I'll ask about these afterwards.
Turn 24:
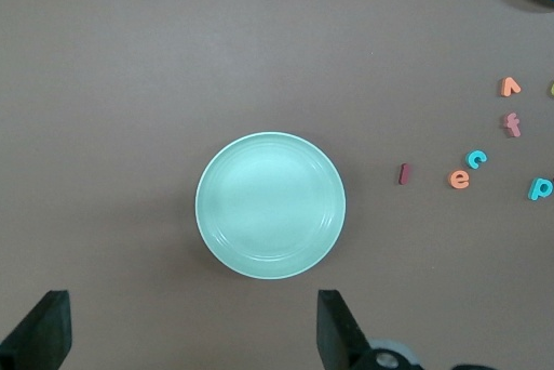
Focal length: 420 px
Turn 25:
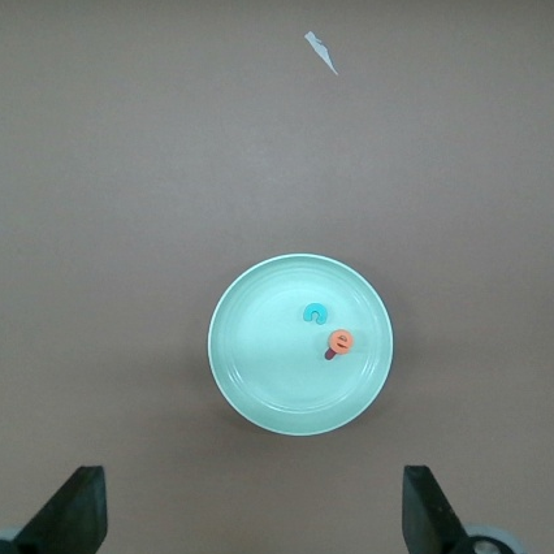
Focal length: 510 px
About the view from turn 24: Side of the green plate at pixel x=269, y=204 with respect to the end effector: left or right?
right
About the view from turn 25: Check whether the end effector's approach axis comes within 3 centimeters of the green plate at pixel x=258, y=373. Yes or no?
no
